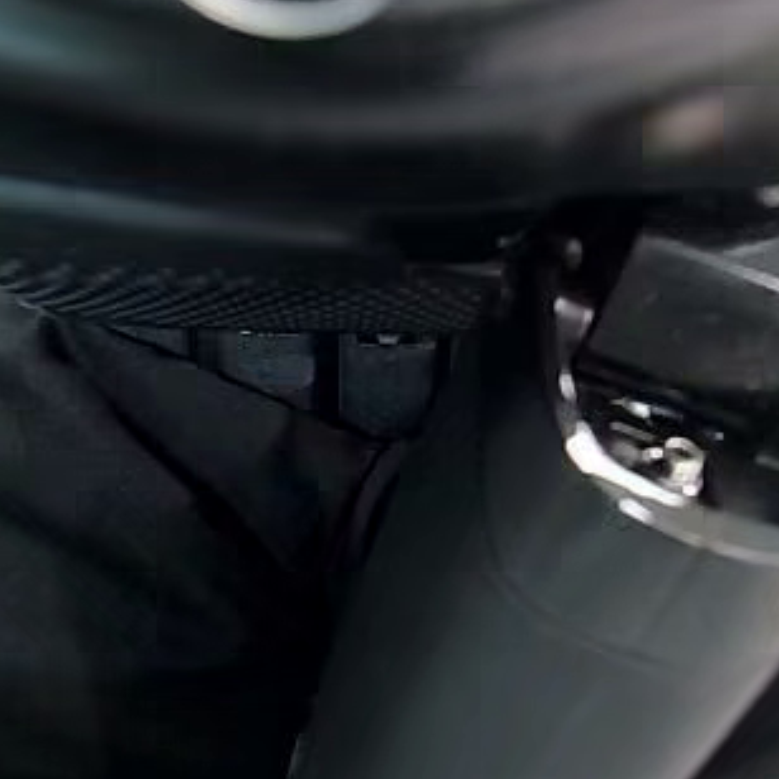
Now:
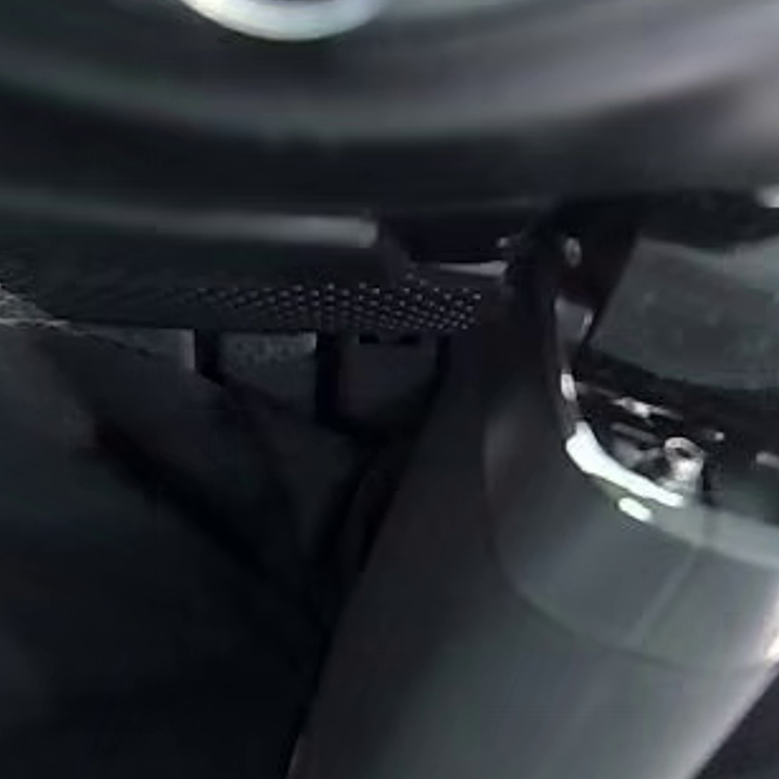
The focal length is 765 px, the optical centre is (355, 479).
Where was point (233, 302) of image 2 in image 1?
on the gripper
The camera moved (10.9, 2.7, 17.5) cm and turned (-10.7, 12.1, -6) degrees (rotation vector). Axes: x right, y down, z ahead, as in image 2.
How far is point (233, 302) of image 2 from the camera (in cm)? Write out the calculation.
In image 1: it moves with the camera, so can't triangulate
Depth ≈ 7.9 cm
